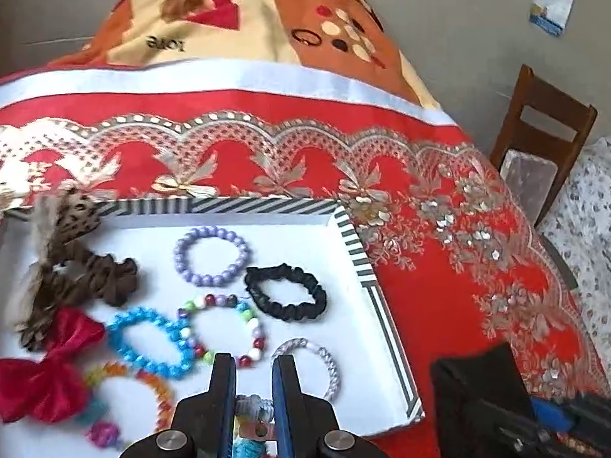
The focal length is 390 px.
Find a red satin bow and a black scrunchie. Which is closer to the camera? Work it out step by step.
Red satin bow: at (48, 390), depth ≈ 23.0 cm
Black scrunchie: at (313, 308), depth ≈ 32.5 cm
Compare the depths: 23.0 < 32.5
Answer: red satin bow
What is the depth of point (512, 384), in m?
0.175
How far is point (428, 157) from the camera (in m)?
0.504
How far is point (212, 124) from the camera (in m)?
0.423
